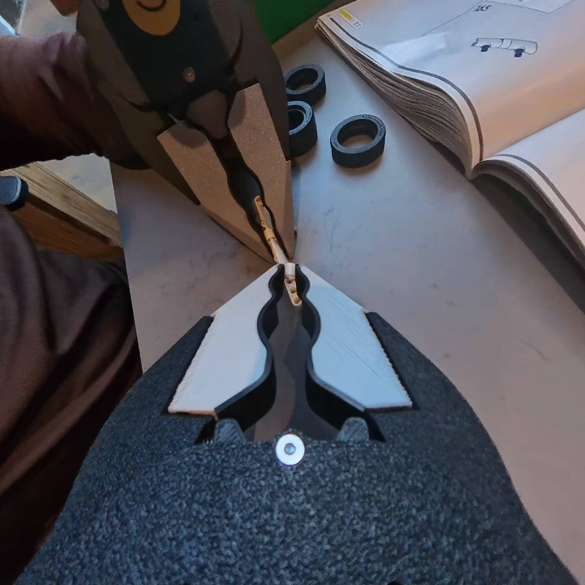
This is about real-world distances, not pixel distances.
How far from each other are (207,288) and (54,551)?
16.6cm

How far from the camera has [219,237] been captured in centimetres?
21.3

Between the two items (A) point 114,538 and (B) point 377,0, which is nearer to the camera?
(A) point 114,538

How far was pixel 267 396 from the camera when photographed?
7.1 cm

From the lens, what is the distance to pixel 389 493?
0.149 ft

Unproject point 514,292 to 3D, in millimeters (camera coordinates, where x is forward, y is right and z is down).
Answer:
(141, 128, 0)

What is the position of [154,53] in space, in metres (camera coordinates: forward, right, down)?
(0.120, -0.068, -0.117)

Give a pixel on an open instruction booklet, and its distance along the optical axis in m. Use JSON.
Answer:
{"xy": [459, 79], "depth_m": 0.157}

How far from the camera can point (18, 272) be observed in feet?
0.726

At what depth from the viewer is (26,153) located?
0.282 m

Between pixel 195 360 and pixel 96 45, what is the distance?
0.158 m

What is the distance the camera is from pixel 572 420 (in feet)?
0.382

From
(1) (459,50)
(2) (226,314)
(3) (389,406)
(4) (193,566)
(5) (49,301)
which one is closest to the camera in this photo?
(4) (193,566)

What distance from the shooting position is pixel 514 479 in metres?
0.115

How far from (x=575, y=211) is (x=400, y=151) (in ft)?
0.380

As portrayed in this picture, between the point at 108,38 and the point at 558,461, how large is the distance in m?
0.289

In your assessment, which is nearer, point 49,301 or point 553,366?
point 553,366

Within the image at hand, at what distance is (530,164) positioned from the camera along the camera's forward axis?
133mm

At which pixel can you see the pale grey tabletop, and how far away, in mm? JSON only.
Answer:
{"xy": [395, 285], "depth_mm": 160}
